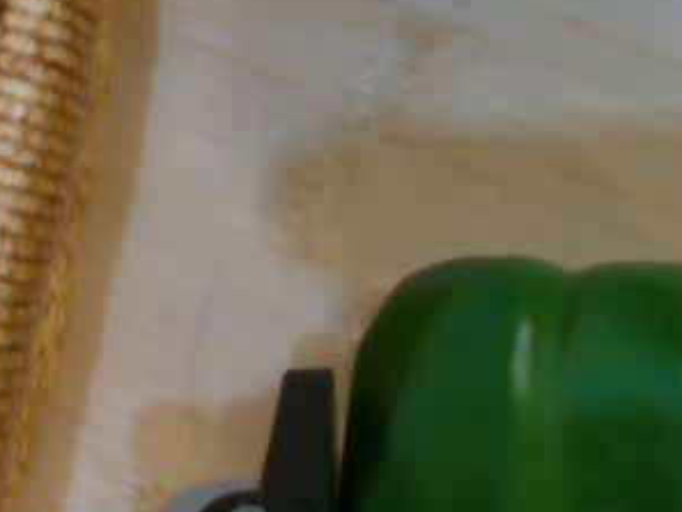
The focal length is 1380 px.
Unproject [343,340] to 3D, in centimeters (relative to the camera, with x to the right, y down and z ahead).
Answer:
(0.0, 1.5, 24.8)

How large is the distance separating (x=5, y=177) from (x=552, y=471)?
7.9cm

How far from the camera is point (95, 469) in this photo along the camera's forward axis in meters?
0.26

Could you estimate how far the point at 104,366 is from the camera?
257mm

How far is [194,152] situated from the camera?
0.26m

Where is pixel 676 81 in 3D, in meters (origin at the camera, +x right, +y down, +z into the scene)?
(0.058, -0.030, 0.237)

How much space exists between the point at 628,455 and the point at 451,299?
0.03 metres

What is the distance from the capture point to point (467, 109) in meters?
0.24

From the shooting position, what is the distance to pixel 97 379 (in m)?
0.26

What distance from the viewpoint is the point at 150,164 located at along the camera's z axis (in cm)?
25.8

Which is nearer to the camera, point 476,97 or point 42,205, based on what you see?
point 42,205

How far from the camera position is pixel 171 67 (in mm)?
258

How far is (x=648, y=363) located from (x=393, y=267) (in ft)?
0.25

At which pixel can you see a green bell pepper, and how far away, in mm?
(566, 435), 179 mm

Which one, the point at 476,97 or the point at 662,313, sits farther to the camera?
the point at 476,97

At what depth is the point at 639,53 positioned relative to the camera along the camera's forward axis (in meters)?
0.24

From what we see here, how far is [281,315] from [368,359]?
58mm
